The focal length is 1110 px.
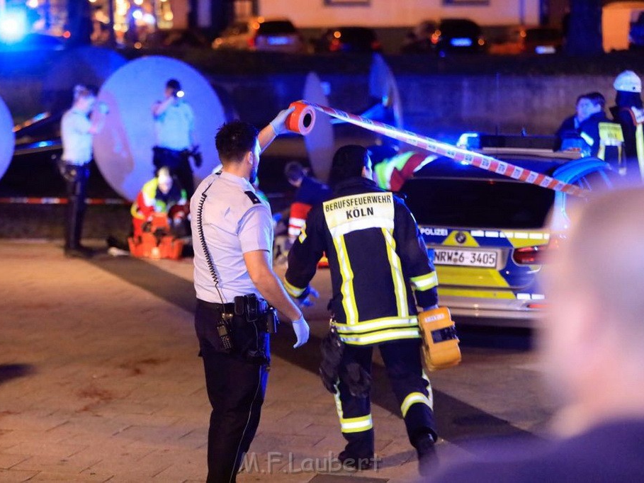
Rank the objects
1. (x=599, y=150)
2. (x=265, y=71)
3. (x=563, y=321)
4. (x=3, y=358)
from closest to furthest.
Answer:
(x=563, y=321) → (x=3, y=358) → (x=599, y=150) → (x=265, y=71)

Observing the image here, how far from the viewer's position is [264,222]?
4.87 m

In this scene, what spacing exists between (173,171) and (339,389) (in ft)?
27.8

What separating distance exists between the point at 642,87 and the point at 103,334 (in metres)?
18.4

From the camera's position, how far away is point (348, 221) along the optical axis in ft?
17.8

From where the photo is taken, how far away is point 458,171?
27.5ft

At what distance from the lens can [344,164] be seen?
18.2 ft

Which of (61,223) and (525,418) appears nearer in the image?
(525,418)

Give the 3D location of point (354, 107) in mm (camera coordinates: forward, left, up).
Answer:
(25838, -756, 3116)

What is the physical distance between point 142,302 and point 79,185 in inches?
112

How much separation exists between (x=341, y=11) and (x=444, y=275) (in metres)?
35.7

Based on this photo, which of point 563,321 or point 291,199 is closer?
point 563,321

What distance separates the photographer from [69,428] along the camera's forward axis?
21.4 feet

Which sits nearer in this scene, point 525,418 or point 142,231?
point 525,418

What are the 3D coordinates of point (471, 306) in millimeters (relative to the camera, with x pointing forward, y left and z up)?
(8059, -1081, -469)

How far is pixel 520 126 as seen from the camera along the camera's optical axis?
24926 mm

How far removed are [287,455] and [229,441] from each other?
1.22 metres

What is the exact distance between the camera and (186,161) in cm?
1394

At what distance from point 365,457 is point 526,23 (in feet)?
124

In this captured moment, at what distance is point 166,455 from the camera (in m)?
6.03

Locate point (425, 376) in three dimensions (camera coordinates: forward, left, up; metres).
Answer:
(5.59, -0.52, -0.68)

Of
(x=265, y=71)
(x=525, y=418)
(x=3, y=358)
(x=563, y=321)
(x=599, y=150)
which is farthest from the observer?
(x=265, y=71)

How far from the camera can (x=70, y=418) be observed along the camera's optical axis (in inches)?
264
